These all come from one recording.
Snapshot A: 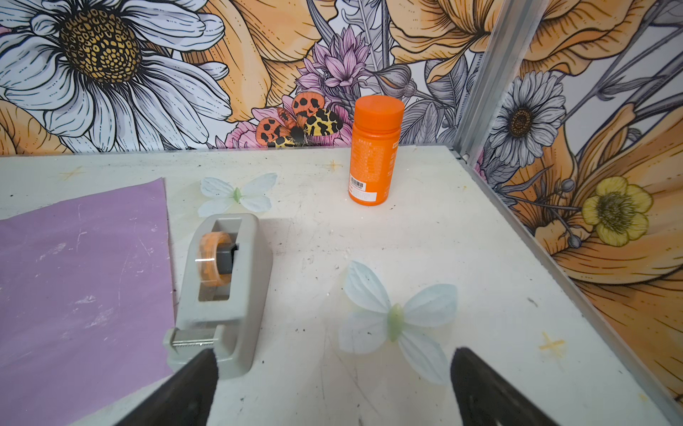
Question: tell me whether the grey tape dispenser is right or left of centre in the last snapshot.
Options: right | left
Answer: left

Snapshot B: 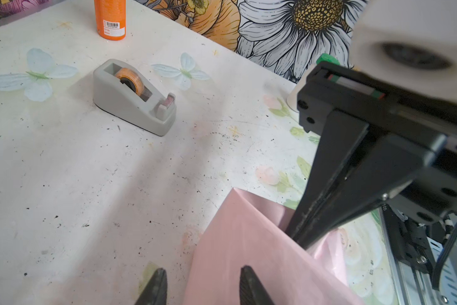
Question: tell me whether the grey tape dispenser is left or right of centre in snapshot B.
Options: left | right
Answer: left

